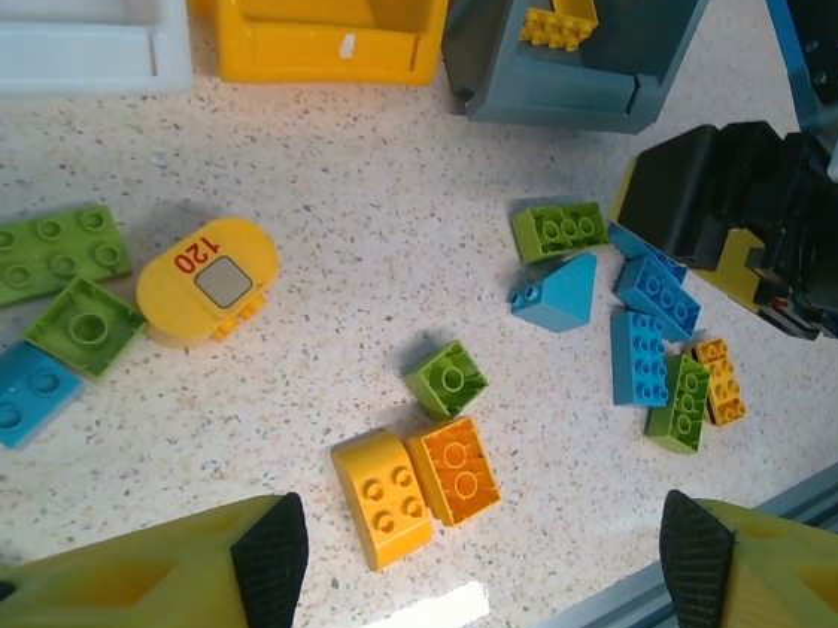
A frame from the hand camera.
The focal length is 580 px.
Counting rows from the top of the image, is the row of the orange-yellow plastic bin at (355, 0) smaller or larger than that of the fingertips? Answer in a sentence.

The row number is smaller for the orange-yellow plastic bin at (355, 0).

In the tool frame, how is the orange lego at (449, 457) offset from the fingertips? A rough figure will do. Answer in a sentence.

The hand-frame displacement from the fingertips to the orange lego at (449, 457) is 2 cm to the left, 13 cm down and 17 cm forward.

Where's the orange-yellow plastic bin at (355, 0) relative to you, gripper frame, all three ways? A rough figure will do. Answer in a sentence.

Measured from the fingertips in the gripper frame, the orange-yellow plastic bin at (355, 0) lies 8 cm to the left, 8 cm up and 34 cm forward.

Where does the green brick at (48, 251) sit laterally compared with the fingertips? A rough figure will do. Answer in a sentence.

To line the gripper up with the green brick at (48, 251), it needs to move 18 cm to the left.

